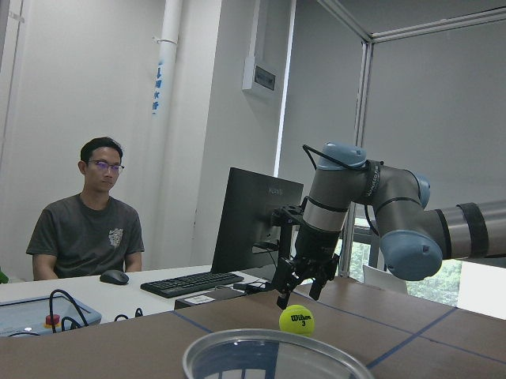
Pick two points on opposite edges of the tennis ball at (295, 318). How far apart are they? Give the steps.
Real size: about 6.5 cm
Edges: (280, 315), (314, 323)
Size in pixels = sqrt((314 - 280)^2 + (323 - 315)^2) = 35 px
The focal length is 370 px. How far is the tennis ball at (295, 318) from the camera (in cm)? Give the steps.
Distance = focal length * real size / size in pixels = 370 * 6.5 / 35 = 68.7 cm
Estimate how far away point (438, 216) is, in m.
0.556
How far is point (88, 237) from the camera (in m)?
1.630
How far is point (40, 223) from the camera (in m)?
1.564
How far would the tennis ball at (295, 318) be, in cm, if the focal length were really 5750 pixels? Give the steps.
Distance = focal length * real size / size in pixels = 5750 * 6.5 / 35 = 1067.9 cm
